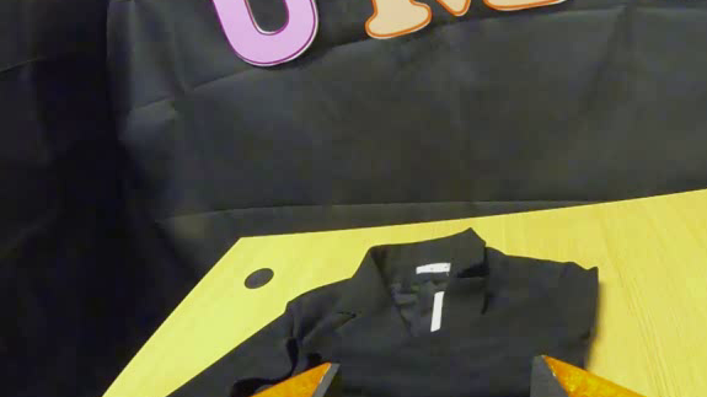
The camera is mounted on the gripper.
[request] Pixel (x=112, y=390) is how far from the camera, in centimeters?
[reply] Roughly 38.1 centimeters
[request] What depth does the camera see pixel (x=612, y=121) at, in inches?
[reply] Roughly 20.6 inches
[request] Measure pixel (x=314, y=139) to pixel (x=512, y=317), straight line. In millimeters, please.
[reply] Roughly 561 millimeters
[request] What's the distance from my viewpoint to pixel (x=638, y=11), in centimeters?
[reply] Roughly 43.1 centimeters
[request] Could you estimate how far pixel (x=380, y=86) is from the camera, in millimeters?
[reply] Roughly 678 millimeters
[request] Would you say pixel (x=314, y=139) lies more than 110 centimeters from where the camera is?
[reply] No
